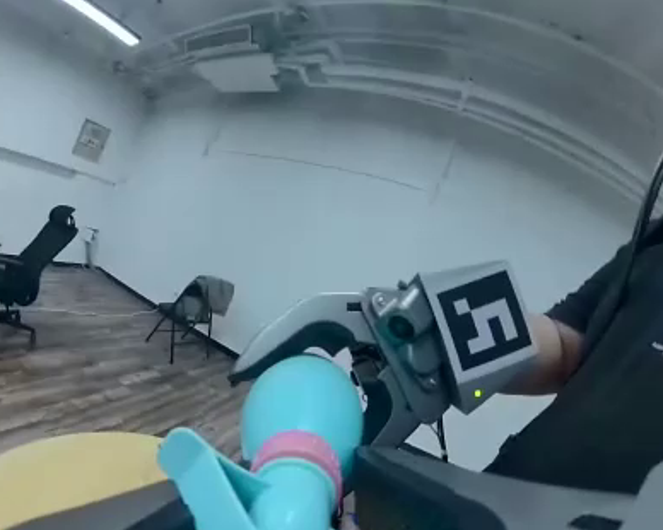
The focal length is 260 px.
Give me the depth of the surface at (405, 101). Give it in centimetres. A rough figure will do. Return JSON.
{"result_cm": 251}

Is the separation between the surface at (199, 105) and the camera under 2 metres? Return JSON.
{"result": false}

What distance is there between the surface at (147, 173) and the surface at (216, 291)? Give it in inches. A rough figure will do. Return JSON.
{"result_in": 106}

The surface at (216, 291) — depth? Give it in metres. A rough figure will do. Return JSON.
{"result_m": 2.11}

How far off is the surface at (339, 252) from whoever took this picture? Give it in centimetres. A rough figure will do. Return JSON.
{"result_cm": 244}

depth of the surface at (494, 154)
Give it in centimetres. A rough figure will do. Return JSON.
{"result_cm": 222}

